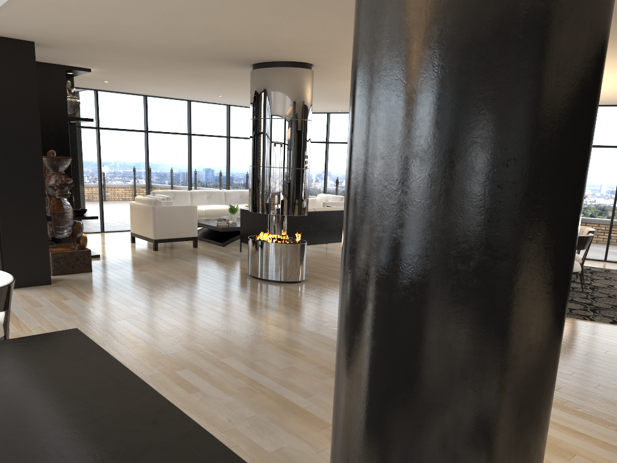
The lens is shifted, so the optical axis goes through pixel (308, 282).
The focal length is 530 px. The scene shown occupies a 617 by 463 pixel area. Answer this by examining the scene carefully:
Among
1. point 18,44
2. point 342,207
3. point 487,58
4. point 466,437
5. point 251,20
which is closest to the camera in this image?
point 487,58

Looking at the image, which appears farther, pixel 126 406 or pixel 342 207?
pixel 342 207

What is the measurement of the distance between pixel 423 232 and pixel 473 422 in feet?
2.38

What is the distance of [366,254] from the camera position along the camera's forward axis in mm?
1956

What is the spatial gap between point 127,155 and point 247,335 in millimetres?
7336

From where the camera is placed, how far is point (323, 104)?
11.2 metres

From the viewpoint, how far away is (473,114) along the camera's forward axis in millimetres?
1713

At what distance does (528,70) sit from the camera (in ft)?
5.51

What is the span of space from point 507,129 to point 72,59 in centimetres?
682

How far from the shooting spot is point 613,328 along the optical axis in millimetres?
5602

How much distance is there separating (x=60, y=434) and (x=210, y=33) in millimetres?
4893

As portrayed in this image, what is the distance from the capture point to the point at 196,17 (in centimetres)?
453

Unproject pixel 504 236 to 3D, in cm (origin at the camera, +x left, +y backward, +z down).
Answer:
(-66, -180, -16)

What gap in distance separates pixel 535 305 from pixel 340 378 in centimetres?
79

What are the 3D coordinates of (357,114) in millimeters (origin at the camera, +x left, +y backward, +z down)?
(-175, -1919, -605)

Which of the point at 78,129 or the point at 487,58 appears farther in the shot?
the point at 78,129

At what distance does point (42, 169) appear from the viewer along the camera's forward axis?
6.13 metres

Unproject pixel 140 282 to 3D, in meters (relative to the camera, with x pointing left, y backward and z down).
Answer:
(2.13, -6.74, 0.00)

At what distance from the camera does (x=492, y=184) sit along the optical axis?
69.2 inches

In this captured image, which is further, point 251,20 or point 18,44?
point 18,44

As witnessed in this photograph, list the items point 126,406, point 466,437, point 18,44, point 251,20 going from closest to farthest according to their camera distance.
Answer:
point 126,406 → point 466,437 → point 251,20 → point 18,44

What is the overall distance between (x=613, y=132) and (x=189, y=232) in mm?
7621

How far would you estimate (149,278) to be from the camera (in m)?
6.98
